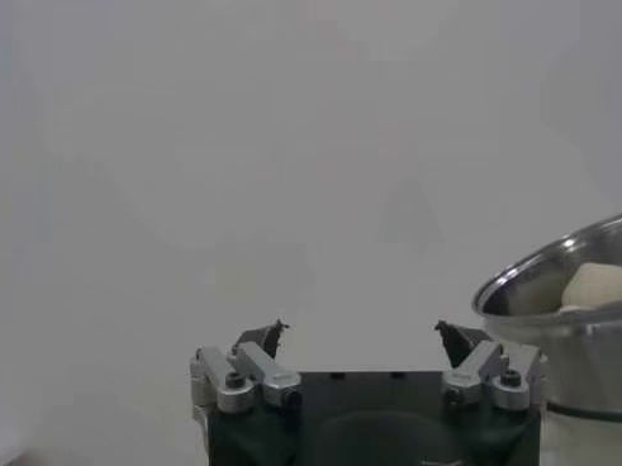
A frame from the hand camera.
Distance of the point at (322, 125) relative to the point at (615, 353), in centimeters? It's about 43.7 centimeters.
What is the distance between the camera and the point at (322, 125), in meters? Somewhere near 0.572 meters.
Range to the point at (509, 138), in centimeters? The depth is 56.1 centimeters.
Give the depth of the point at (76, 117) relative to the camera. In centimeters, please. Its depth is about 58.1 centimeters.
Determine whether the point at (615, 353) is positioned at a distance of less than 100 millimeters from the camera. nope
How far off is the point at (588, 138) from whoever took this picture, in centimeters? Looks like 55.6 centimeters.
